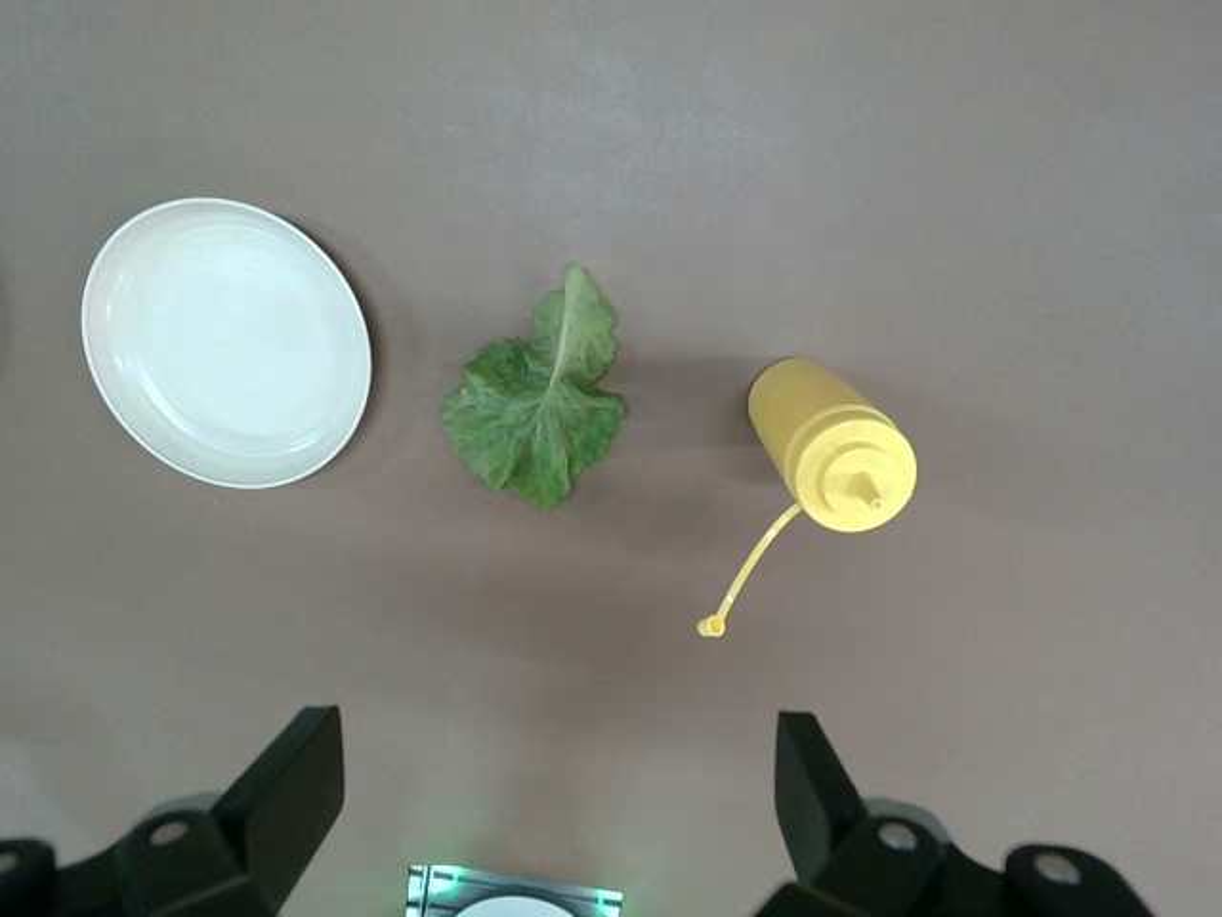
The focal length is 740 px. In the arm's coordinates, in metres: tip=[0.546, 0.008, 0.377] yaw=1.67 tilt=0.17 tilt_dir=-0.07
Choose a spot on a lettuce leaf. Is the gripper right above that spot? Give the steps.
Lettuce leaf: pixel (539, 402)
Where the gripper would land: (609, 399)
Offset right in the image ≈ -0.048 m
Offset up in the image ≈ -0.001 m
Image right, in the arm's axes = (cos(yaw), sin(yaw)) = (cos(1.67), sin(1.67)) = (-0.099, 0.995)
Image up, in the arm's axes = (-sin(yaw), cos(yaw)) = (-0.995, -0.099)
Move = offset right · image right + offset up · image up = -0.048 · (-0.099, 0.995) + (-0.001) · (-0.995, -0.099) = (0.006, -0.048) m
Target = tip + move = (0.546, 0.008) + (0.006, -0.048) = (0.552, -0.040) m
Length of the move = √(0.006² + (-0.048)²) = 0.048 m
Lined up (within 0.02 m)? 0.048 ≥ 0.02, so no
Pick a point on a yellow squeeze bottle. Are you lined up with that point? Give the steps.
Yellow squeeze bottle: pixel (831, 444)
Where the gripper would land: (609, 399)
Offset right in the image ≈ 0.115 m
Offset up in the image ≈ 0.007 m (measured in the arm's xy plane; from this camera angle, the point appears below the landing spot)
Image right, in the arm's axes = (cos(yaw), sin(yaw)) = (cos(1.67), sin(1.67)) = (-0.099, 0.995)
Image up, in the arm's axes = (-sin(yaw), cos(yaw)) = (-0.995, -0.099)
Move = offset right · image right + offset up · image up = 0.115 · (-0.099, 0.995) + 0.007 · (-0.995, -0.099) = (-0.018, 0.114) m
Target = tip + move = (0.546, 0.008) + (-0.018, 0.114) = (0.528, 0.122) m
Length of the move = √((-0.018)² + 0.114²) = 0.115 m
Lined up (within 0.02 m)? 0.115 ≥ 0.02, so no
